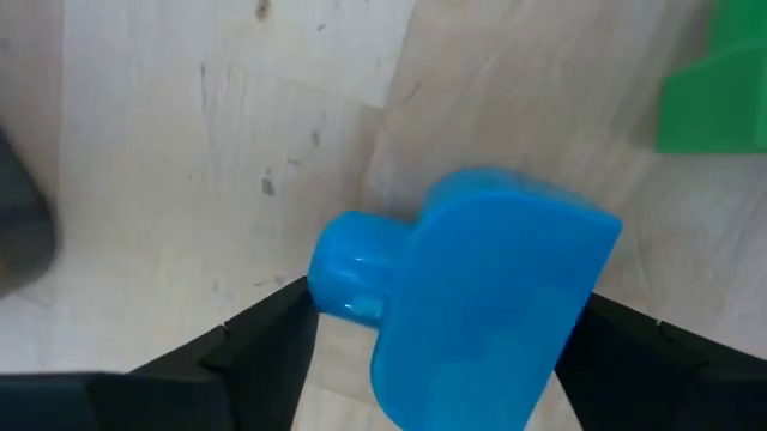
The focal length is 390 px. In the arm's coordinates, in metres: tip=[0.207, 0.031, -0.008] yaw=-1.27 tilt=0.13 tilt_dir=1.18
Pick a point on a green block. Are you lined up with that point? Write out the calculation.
Green block: at (713, 101)
Going straight down, the gripper lands at: (422, 286)
Gap right in the image ≈ 0.056 m
Gap up in the image ≈ 0.050 m
Image right, in the arm's axes = (cos(yaw), sin(yaw)) = (cos(-1.27), sin(-1.27)) = (0.296, -0.955)
Image up, in the arm's axes = (-sin(yaw), cos(yaw)) = (0.955, 0.296)
Move = gap right × image right + gap up × image up = 0.056 × (0.296, -0.955) + 0.050 × (0.955, 0.296) = (0.064, -0.039) m
Target = tip + move = (0.207, 0.031) + (0.064, -0.039) = (0.271, -0.008) m
Length of the move = √(0.064² + (-0.039)²) = 0.075 m
Lined up (within 0.02 m)? 0.075 ≥ 0.02, so no
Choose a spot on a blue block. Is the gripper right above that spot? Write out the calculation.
Blue block: at (479, 304)
Going straight down, the gripper lands at: (422, 286)
Gap right in the image ≈ 0.013 m
Gap up in the image ≈ 0.011 m (measured in the arm's xy plane; from this camera angle, the point appears below the landing spot)
Image right, in the arm's axes = (cos(yaw), sin(yaw)) = (cos(-1.27), sin(-1.27)) = (0.296, -0.955)
Image up, in the arm's axes = (-sin(yaw), cos(yaw)) = (0.955, 0.296)
Move = gap right × image right + gap up × image up = 0.013 × (0.296, -0.955) + 0.011 × (0.955, 0.296) = (0.014, -0.009) m
Target = tip + move = (0.207, 0.031) + (0.014, -0.009) = (0.221, 0.022) m
Length of the move = √(0.014² + (-0.009)²) = 0.017 m
Lined up (within 0.02 m)? 0.017 < 0.02, so yes
